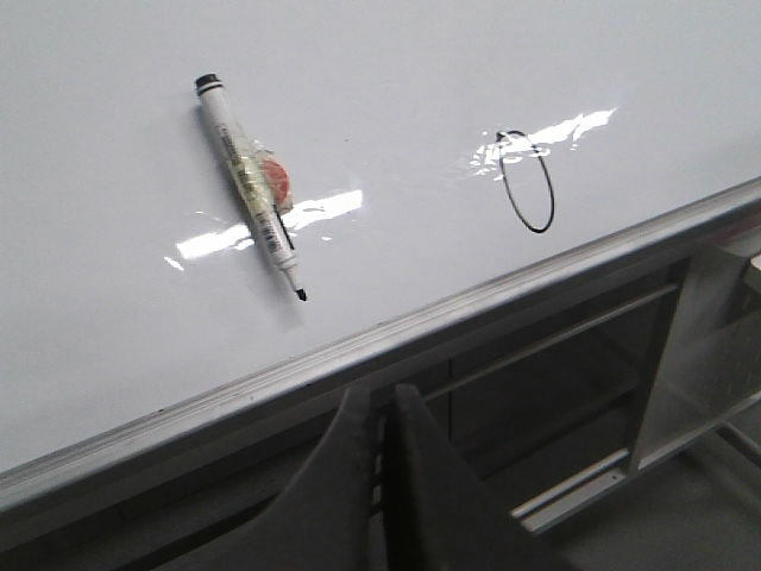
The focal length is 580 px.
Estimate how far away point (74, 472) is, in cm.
31.2
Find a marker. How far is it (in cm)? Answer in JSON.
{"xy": [255, 189], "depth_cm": 32.6}
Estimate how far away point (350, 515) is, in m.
0.07
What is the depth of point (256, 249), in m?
0.35
